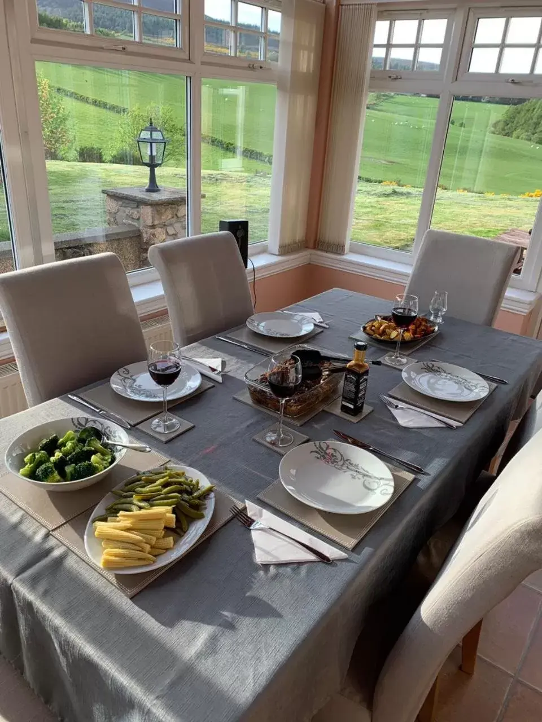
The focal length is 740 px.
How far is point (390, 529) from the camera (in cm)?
147.7
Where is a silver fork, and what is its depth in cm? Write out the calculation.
Pixel: (262, 525)
Edges: (230, 510), (332, 560)
Apparent span = sqrt((332 - 230)^2 + (560 - 510)^2) = 114 px
Actual span: about 22.4 cm
Distance from the camera = focal length * actual span / apparent span = 740 * 22.4 / 114 = 145.4 cm
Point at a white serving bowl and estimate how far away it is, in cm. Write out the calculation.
Pixel: (61, 428)
Edges: (4, 458), (127, 439)
Apparent span = sqrt((127 - 4)^2 + (458 - 439)^2) = 124 px
Actual span: about 26.0 cm
Distance from the camera = focal length * actual span / apparent span = 740 * 26.0 / 124 = 155.2 cm
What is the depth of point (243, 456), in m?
1.66
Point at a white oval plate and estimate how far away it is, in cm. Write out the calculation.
Pixel: (180, 541)
Edges: (86, 551), (213, 505)
Apparent span = sqrt((213 - 86)^2 + (551 - 505)^2) = 135 px
Actual span: about 25.1 cm
Distance from the camera = focal length * actual span / apparent span = 740 * 25.1 / 135 = 137.6 cm
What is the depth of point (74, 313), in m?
2.09
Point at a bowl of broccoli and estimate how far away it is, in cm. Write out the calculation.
Pixel: (67, 453)
Edges: (7, 464), (126, 443)
Apparent span = sqrt((126 - 7)^2 + (464 - 443)^2) = 121 px
Actual span: about 24.8 cm
Distance from the camera = focal length * actual span / apparent span = 740 * 24.8 / 121 = 151.7 cm
